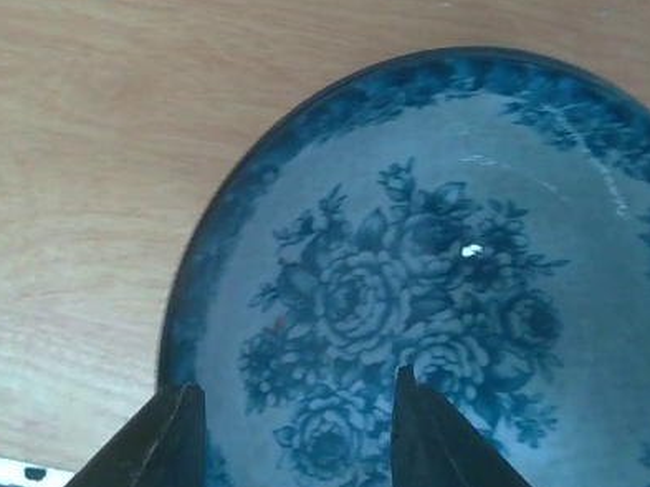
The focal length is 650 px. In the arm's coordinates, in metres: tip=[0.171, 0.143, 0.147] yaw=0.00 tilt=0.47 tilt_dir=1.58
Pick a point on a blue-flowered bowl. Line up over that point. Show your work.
Blue-flowered bowl: at (473, 217)
Where the gripper would land: (301, 340)
Offset right in the image ≈ 0.042 m
Offset up in the image ≈ 0.028 m
Image right, in the arm's axes = (cos(yaw), sin(yaw)) = (cos(0.00), sin(0.00)) = (1.000, 0.000)
Image up, in the arm's axes = (-sin(yaw), cos(yaw)) = (0.000, 1.000)
Move = offset right × image right + offset up × image up = 0.042 × (1.000, 0.000) + 0.028 × (0.000, 1.000) = (0.042, 0.028) m
Goal = tip + move = (0.171, 0.143) + (0.042, 0.028) = (0.213, 0.171) m
Length of the move = √(0.042² + 0.028²) = 0.050 m
Lined up before the move (within 0.02 m)? 0.050 ≥ 0.02, so no
